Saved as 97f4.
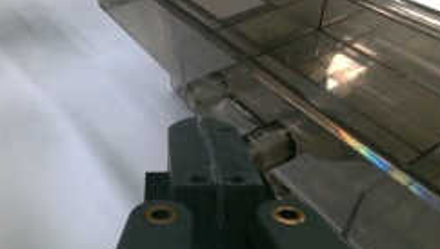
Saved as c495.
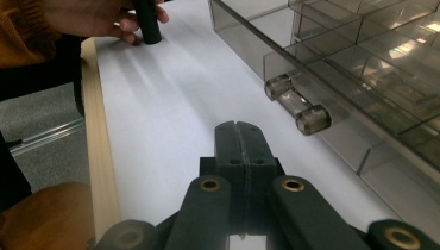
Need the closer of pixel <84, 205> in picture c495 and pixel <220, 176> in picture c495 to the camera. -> Pixel <220, 176> in picture c495
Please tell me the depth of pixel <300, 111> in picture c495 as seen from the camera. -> Approximately 11.1 cm
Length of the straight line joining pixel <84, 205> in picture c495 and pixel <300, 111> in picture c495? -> Approximately 32.5 cm
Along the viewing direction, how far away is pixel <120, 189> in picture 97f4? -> Approximately 19.7 cm
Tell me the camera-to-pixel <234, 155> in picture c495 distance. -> Approximately 8.4 cm
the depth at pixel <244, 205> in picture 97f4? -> Approximately 7.7 cm
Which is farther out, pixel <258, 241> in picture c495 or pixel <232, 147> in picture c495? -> Pixel <258, 241> in picture c495
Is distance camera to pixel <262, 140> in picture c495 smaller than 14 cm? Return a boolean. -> True
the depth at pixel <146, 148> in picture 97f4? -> Approximately 21.8 cm
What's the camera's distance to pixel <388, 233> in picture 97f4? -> Approximately 8.2 cm
